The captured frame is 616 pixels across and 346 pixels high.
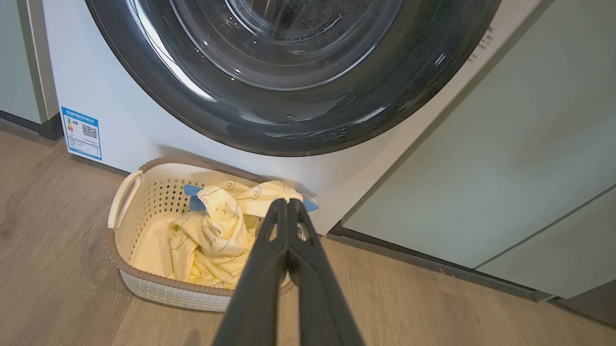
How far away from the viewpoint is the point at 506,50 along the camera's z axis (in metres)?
0.361

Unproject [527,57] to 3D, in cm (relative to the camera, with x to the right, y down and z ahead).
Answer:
(29.0, -15.3, 36.6)

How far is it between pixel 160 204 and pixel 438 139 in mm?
506

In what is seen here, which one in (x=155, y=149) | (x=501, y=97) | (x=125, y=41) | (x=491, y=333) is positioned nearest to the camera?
(x=125, y=41)

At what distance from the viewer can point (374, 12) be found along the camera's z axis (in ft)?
1.132

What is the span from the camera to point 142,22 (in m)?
0.334

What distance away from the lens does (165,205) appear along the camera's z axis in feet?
1.647

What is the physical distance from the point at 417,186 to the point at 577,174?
287 mm

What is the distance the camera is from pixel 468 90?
40.3 cm

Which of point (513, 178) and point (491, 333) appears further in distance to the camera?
point (491, 333)

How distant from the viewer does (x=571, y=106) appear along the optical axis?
0.416 m

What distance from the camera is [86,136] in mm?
496

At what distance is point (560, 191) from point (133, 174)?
780mm

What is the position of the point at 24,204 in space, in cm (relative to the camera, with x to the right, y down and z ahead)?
(-53.1, 5.9, 45.8)

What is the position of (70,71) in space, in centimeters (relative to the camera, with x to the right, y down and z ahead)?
(-38.4, -16.4, 40.1)

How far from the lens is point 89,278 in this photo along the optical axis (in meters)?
0.426

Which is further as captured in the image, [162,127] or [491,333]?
[491,333]

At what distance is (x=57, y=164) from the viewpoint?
1.749 feet

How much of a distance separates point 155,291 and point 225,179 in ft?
0.723

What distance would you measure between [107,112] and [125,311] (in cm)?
34.0

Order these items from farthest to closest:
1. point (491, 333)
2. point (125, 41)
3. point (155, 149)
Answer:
point (491, 333) → point (155, 149) → point (125, 41)

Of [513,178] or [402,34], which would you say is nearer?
[402,34]

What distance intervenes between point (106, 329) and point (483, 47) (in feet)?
2.205
